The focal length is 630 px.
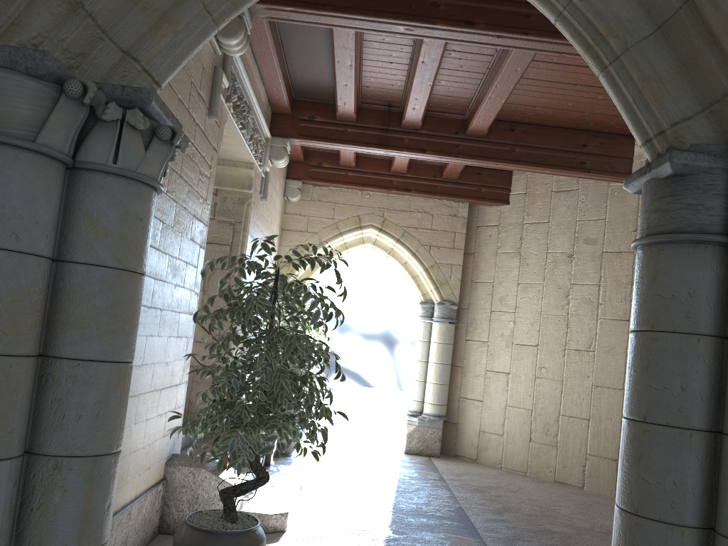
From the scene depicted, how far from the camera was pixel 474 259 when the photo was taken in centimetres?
742

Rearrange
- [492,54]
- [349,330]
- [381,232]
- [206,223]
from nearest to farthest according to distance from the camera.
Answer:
[206,223]
[492,54]
[381,232]
[349,330]

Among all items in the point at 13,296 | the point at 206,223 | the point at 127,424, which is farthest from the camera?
the point at 206,223

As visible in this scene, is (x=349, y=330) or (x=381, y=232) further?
(x=349, y=330)

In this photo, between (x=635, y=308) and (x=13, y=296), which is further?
(x=635, y=308)

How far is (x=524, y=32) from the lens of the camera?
135 inches

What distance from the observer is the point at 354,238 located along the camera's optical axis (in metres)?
7.39

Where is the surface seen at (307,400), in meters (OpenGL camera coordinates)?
(-0.25, -0.44, -2.81)

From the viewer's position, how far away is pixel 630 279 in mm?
6135

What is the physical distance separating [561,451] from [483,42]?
170 inches

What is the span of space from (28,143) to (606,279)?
19.2 feet

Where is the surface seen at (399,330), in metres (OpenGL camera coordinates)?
(0.51, -0.41, -9.08)

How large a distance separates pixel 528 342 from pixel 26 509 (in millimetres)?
5906

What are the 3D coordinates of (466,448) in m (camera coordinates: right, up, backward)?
(1.17, -1.66, -7.16)

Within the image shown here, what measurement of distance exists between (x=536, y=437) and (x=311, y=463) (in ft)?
7.84

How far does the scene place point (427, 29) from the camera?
3477 millimetres

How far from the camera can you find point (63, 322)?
4.96 ft

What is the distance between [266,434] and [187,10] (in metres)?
1.89

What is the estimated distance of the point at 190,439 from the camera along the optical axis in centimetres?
458

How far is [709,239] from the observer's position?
1539mm

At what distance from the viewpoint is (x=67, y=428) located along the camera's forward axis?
4.94 ft

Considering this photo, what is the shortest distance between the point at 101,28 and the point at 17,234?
0.56m

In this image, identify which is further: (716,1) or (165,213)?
(165,213)
